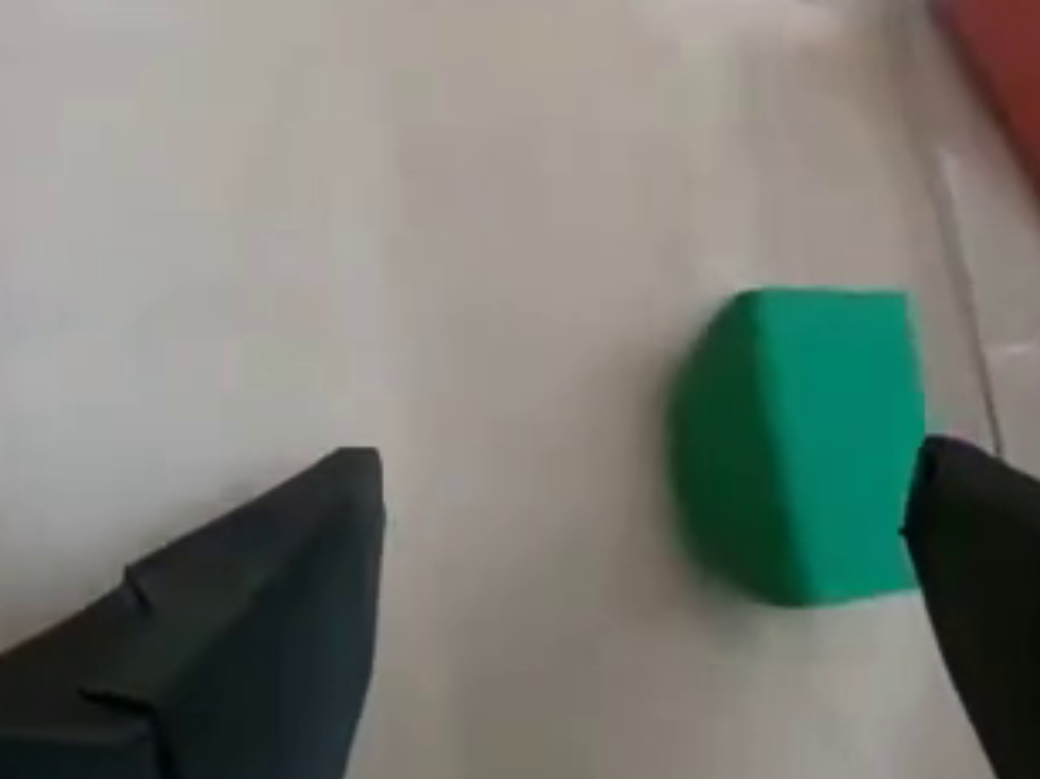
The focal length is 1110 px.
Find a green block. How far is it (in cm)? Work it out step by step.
Location: (797, 387)
Edges: (796, 289), (796, 604)
Size in the image = 604 - 289 = 315 px
Actual size ≈ 3.9 cm
Depth = focal length · actual size / size in the image = 1110 · 3.9 / 315 = 13.7 cm
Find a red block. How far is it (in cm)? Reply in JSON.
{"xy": [1031, 8], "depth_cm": 19.2}
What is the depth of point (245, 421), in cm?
11.7
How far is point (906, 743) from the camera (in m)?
0.159
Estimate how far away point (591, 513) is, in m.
0.138
